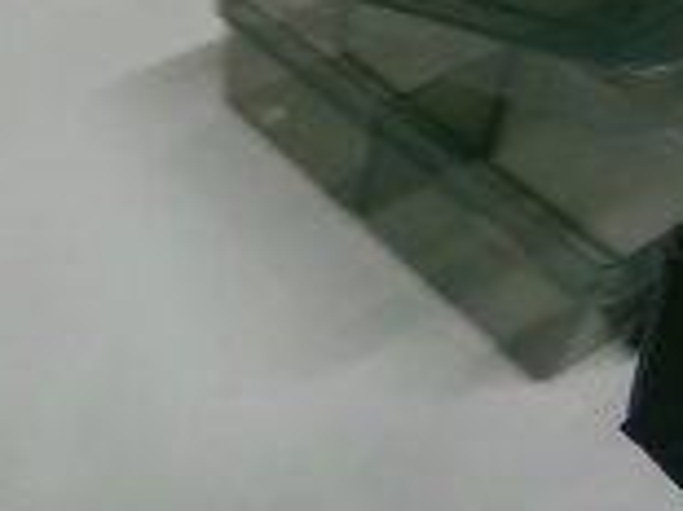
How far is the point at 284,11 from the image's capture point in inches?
10.98

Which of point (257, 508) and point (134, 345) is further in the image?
point (134, 345)

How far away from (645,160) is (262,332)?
0.099m

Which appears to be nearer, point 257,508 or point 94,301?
point 257,508

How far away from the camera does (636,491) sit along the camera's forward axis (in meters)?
0.220

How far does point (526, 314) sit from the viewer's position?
22.8 centimetres

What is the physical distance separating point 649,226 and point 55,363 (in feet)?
0.480

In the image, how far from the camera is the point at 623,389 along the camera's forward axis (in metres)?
0.237

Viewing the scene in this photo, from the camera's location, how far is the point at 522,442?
22.3cm

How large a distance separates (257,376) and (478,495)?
0.053 metres

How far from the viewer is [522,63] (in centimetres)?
25.9

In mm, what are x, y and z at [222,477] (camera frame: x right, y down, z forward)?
(-26, 47, 204)

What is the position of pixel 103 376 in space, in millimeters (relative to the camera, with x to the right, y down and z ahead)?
(-55, 28, 216)

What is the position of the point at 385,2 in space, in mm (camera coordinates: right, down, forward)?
(11, -70, 271)

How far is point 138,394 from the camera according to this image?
0.214m

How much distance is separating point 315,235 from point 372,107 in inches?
1.58

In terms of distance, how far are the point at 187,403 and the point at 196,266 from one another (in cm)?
4.1

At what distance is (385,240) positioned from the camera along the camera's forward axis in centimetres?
25.4

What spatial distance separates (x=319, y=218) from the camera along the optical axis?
0.260m

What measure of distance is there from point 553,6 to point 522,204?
0.100m

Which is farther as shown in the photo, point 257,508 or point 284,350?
point 284,350
